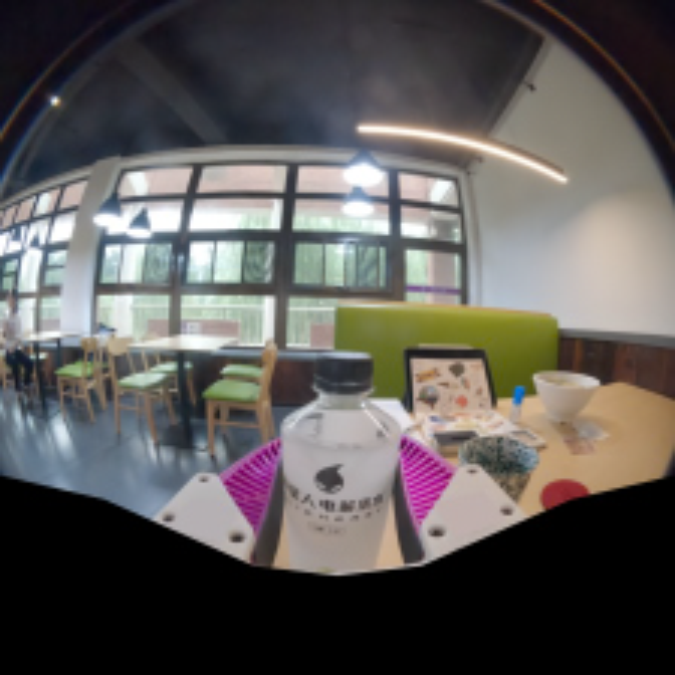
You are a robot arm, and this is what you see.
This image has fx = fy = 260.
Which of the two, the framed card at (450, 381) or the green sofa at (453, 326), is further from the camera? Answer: I think the green sofa.
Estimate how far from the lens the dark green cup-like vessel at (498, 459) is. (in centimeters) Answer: Around 22.9 cm.
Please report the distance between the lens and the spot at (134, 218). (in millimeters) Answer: It's 1743 mm away.
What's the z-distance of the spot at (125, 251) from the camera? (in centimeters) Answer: About 227.5 cm from the camera.
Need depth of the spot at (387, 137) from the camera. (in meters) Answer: About 2.459 m.
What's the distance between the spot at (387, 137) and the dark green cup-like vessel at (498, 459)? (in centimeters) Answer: The distance is about 340.2 cm.
